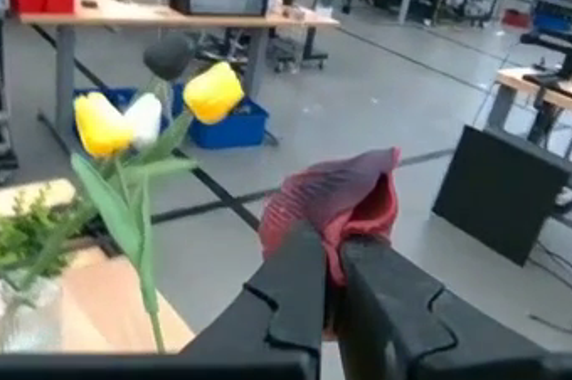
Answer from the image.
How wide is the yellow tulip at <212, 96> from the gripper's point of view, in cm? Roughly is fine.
5 cm.
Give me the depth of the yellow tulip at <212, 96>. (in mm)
430 mm.
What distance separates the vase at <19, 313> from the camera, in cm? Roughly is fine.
46 cm.
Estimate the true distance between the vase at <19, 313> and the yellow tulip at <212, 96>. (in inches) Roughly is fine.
10 in.
